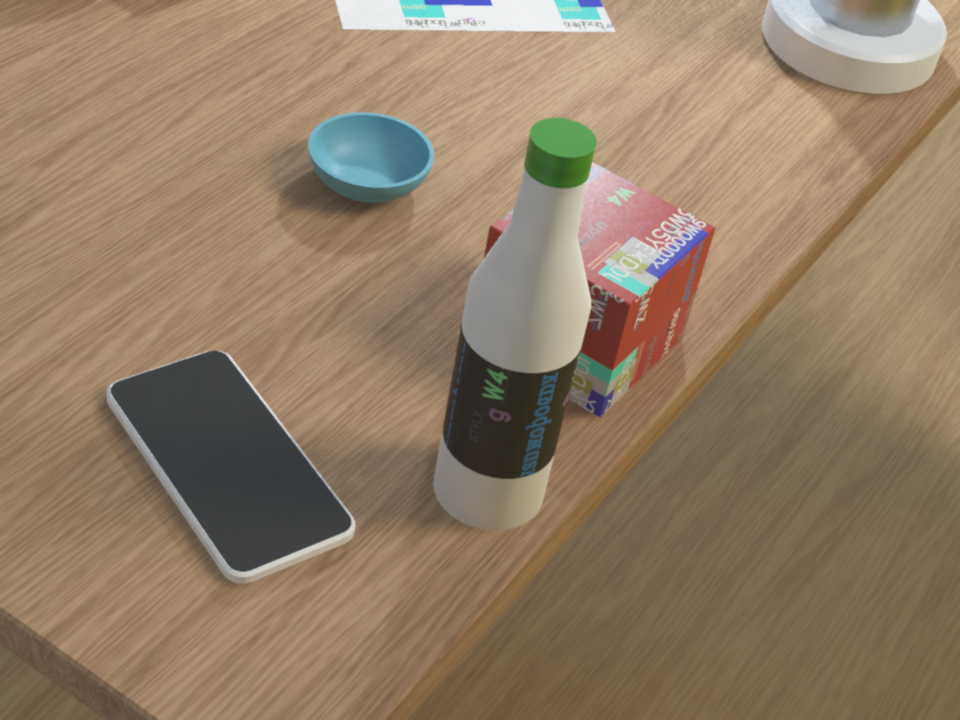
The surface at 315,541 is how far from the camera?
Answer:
About 81.7 centimetres.
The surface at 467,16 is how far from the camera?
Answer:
About 122.2 centimetres.
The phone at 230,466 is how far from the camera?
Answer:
About 84.6 centimetres.
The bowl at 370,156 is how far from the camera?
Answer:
About 106.7 centimetres.
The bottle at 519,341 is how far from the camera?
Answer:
About 75.9 centimetres.
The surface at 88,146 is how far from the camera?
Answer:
About 104.1 centimetres.
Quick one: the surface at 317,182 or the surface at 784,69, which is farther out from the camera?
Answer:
The surface at 784,69 is farther.
